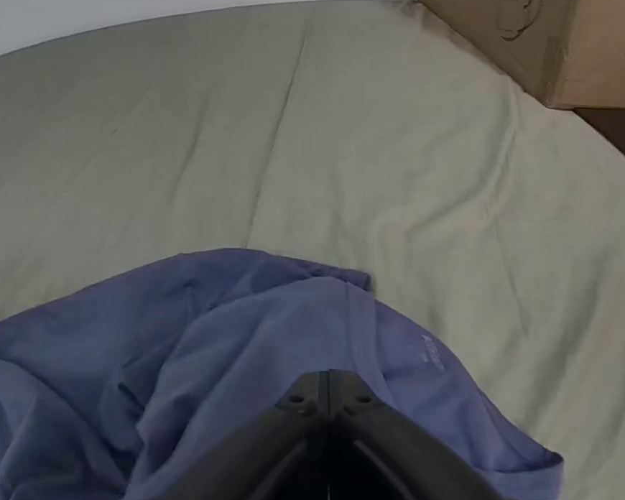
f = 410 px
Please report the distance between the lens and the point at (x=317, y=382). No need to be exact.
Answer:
Roughly 0.11 m.
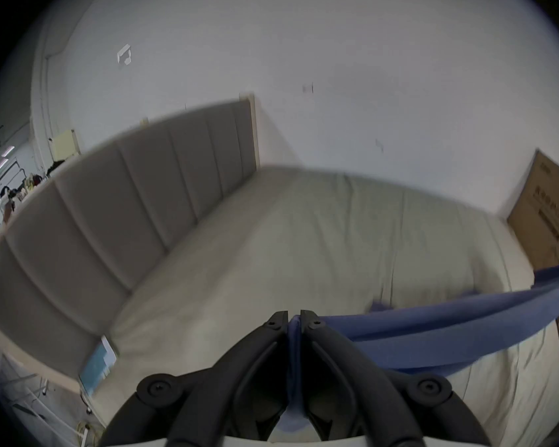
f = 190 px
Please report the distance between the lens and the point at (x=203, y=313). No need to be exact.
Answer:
Roughly 0.34 m.
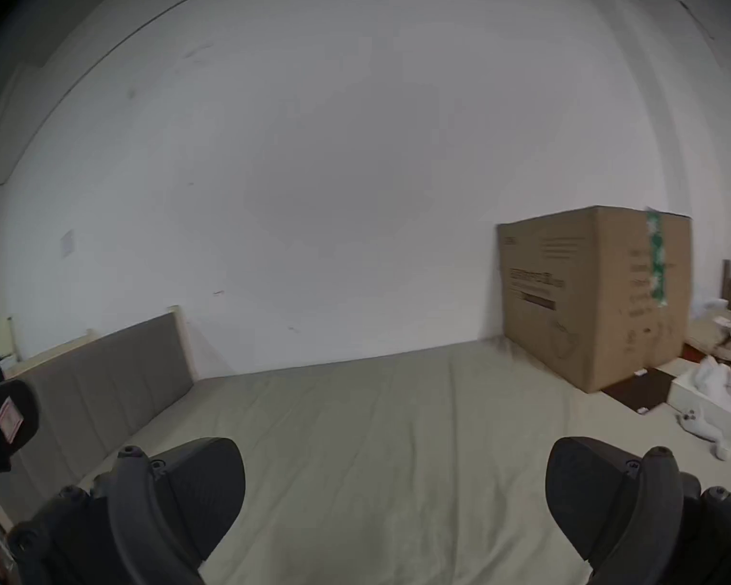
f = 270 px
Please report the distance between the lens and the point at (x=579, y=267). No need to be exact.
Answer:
Roughly 0.55 m.
